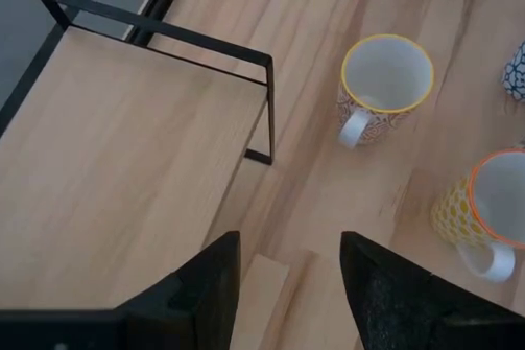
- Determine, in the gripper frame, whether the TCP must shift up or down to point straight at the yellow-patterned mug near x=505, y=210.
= down
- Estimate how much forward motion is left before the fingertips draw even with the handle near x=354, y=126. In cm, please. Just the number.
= 22.3
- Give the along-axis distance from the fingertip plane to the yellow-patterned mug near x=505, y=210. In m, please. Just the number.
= 0.184
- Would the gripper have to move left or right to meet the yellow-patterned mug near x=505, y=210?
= right
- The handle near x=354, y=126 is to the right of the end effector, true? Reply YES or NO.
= YES
